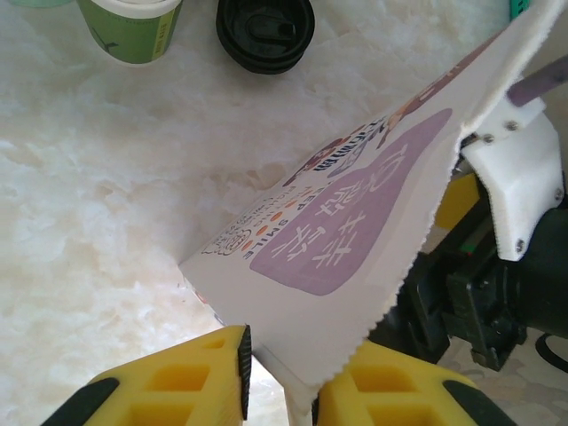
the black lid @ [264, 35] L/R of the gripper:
left
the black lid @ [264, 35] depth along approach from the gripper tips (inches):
12.0
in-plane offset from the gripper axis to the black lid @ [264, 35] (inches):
0.6 to the left, then 3.2 up
